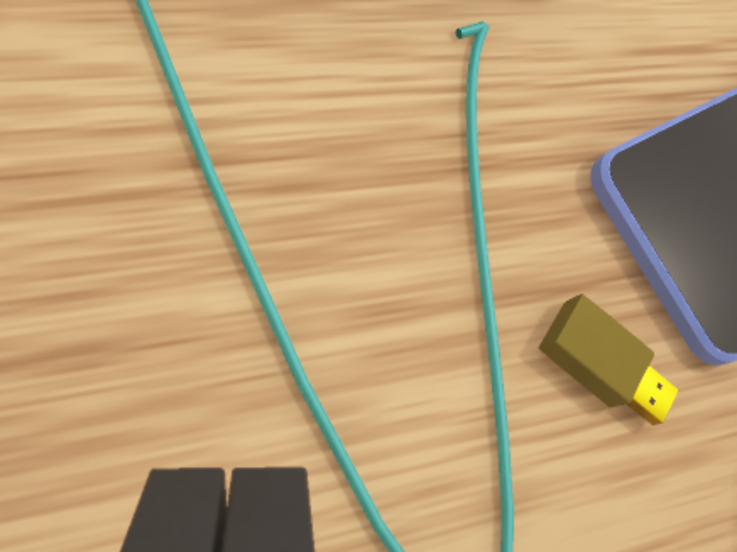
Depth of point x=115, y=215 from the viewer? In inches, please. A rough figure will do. 8 in.
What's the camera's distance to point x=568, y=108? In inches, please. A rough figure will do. 11 in.
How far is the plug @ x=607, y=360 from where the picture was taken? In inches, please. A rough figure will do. 9 in.
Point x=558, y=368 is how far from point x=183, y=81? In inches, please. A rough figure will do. 5 in.
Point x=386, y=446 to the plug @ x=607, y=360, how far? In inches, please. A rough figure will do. 3 in.
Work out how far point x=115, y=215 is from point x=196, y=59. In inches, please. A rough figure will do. 2 in.
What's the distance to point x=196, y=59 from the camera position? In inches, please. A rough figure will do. 9 in.
